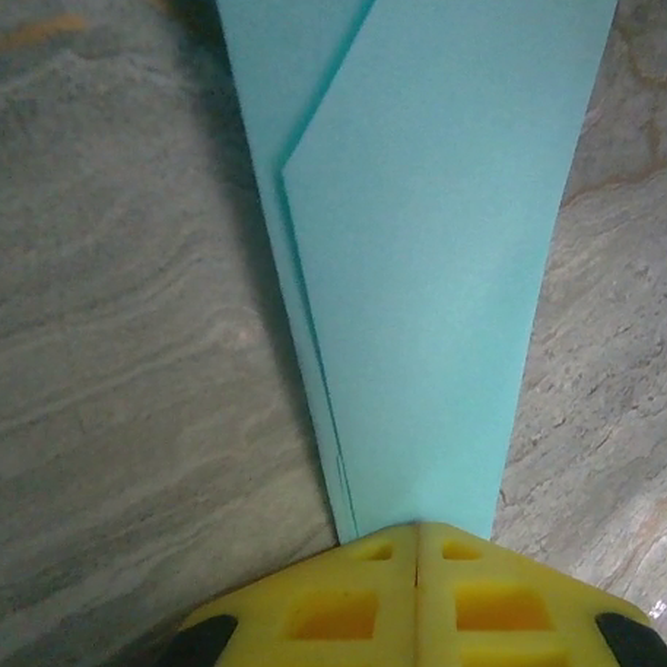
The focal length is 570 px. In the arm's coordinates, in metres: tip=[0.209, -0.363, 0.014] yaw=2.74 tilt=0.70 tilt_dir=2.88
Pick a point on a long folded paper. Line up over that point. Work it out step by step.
Long folded paper: at (426, 269)
Going straight down, the gripper lands at: (407, 552)
Error right in the picture ≈ 0.002 m
Error up in the picture ≈ 0.047 m
Picture right, in the arm's axes = (cos(yaw), sin(yaw)) = (cos(2.74), sin(2.74)) = (-0.920, 0.391)
Picture up, in the arm's axes = (-sin(yaw), cos(yaw)) = (-0.391, -0.920)
Move = error right × picture right + error up × picture up = 0.002 × (-0.920, 0.391) + 0.047 × (-0.391, -0.920) = (-0.020, -0.042) m
Target = tip + move = (0.209, -0.363) + (-0.020, -0.042) = (0.189, -0.405) m
Distance to move = √((-0.020)² + (-0.042)²) = 0.047 m
Lined up before moving (within 0.02 m)? 0.047 ≥ 0.02, so no
